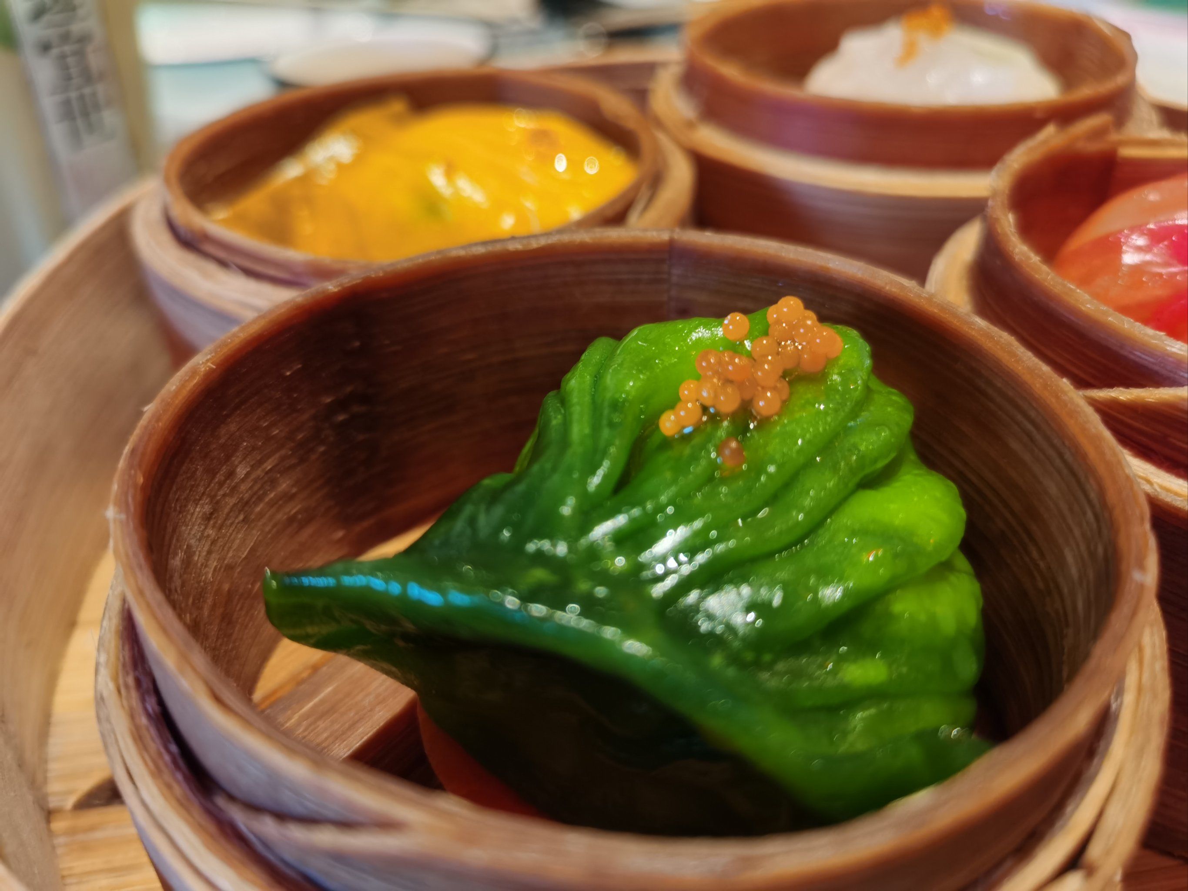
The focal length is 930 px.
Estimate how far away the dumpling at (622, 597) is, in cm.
9.8
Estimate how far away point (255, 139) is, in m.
0.152
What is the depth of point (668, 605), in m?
0.081
